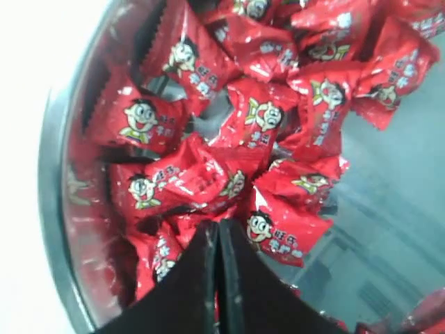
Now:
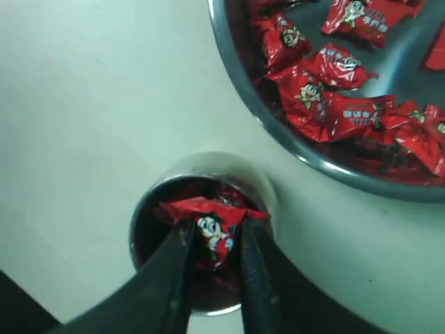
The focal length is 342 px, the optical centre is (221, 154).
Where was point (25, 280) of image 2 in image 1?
out of view
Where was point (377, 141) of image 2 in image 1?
out of view
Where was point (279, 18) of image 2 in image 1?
[161, 237]
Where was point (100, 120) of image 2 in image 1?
out of view
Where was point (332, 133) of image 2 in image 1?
out of view
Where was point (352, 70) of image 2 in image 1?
hidden
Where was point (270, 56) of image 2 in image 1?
hidden
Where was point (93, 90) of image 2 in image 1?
out of view
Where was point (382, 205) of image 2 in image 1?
out of view
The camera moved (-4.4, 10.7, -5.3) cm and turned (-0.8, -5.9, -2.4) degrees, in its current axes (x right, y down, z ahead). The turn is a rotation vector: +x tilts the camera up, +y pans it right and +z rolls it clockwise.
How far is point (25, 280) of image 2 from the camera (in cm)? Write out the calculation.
In image 1: out of view, so can't triangulate
Depth: about 25.8 cm
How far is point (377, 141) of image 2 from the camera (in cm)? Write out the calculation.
In image 1: out of view, so can't triangulate
Depth: about 20.1 cm
